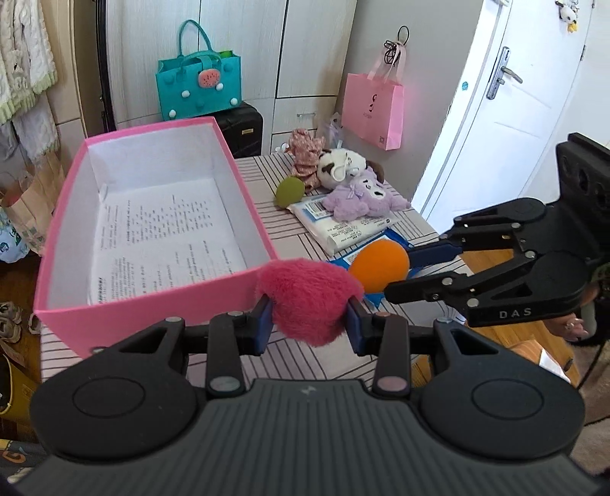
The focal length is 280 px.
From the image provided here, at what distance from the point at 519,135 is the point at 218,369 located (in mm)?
1445

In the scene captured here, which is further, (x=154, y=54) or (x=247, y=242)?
(x=154, y=54)

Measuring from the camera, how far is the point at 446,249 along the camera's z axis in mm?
207

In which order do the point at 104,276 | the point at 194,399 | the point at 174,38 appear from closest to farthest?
the point at 194,399
the point at 104,276
the point at 174,38

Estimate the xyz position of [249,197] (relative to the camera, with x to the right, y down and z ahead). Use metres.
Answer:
(-0.054, -0.035, 0.258)

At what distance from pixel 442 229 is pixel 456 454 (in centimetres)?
141.9

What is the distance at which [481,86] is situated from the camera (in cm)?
74.5

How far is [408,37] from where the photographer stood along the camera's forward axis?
838 millimetres

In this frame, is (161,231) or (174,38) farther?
(174,38)

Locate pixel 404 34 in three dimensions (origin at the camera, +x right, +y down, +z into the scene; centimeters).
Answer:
(37.5, -77.3, 85.0)

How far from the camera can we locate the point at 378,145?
1050mm

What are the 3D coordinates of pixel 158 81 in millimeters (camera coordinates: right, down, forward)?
(-471, -483, 713)

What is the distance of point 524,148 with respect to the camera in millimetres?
1074

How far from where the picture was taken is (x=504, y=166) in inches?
43.63

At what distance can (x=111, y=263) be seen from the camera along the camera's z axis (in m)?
0.293

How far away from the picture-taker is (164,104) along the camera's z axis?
2.579 feet

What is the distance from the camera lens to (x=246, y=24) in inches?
33.99

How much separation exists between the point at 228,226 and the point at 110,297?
18.2cm

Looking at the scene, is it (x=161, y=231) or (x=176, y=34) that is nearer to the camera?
(x=161, y=231)

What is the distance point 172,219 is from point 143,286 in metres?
0.115

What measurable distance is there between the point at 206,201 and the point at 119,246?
5.72 inches

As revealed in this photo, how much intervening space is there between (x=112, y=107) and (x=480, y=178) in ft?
5.191

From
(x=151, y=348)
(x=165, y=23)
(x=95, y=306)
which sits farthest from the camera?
(x=165, y=23)
